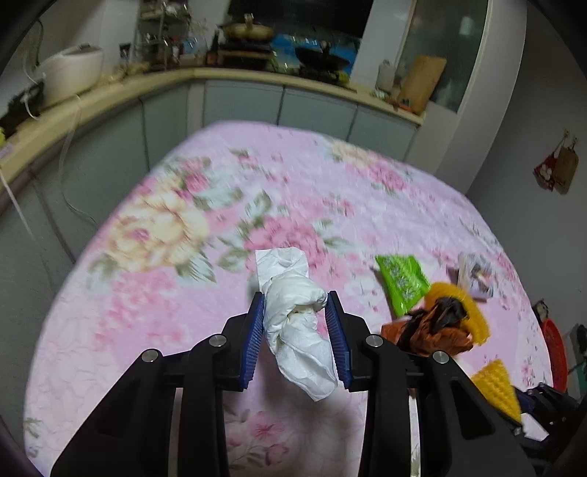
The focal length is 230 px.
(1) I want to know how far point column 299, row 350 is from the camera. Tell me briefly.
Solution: Close to 4 inches.
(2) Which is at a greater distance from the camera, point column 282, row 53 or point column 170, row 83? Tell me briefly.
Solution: Looks like point column 282, row 53.
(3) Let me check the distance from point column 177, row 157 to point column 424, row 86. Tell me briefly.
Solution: My estimate is 50 inches.
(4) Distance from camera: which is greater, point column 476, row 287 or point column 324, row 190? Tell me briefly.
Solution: Point column 324, row 190 is farther.
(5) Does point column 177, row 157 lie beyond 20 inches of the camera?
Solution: No.
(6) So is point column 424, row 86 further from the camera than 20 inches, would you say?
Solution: Yes.
